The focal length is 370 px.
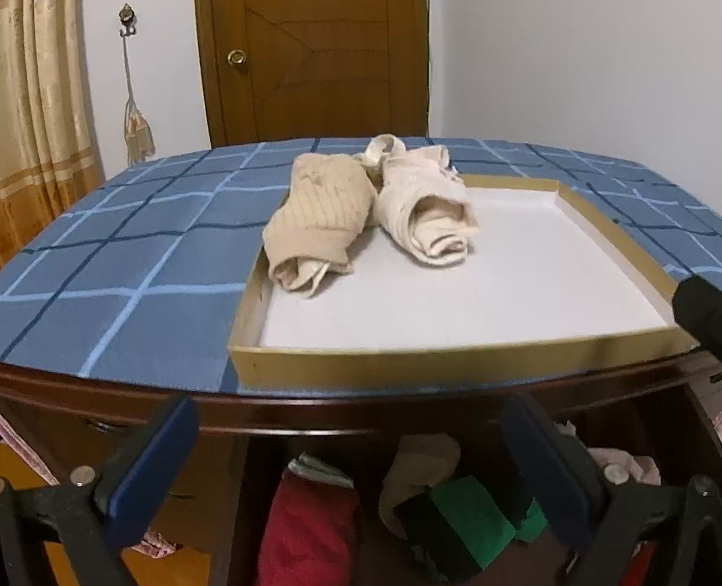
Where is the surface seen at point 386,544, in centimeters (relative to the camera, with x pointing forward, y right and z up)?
(23.9, 2.2, -19.8)

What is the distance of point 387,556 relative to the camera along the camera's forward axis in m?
0.23

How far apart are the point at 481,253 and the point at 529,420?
222mm

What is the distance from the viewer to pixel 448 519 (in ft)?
0.75

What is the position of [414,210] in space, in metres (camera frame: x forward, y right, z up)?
(0.276, 0.041, 0.063)

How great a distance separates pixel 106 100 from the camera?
937 mm

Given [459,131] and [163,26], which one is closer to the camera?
[163,26]

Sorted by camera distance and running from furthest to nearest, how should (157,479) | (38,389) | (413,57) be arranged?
(413,57)
(38,389)
(157,479)

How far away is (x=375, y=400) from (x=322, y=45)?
1.36 meters

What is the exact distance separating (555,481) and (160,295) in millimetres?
274

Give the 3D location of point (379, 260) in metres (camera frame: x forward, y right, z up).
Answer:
(0.289, 0.015, 0.026)

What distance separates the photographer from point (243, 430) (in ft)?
0.62

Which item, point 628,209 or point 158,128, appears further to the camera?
point 158,128

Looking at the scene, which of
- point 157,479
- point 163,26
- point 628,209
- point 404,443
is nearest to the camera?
point 157,479

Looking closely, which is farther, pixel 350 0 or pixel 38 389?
pixel 350 0

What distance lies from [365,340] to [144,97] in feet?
4.30

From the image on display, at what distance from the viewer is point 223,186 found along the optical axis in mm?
447

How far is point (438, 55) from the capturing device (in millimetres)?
1256

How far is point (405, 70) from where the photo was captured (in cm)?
126.6

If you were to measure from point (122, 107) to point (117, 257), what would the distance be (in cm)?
110.1

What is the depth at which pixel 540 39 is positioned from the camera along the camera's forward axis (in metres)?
0.79

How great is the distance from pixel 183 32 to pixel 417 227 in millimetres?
1253

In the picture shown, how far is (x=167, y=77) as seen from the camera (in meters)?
1.00
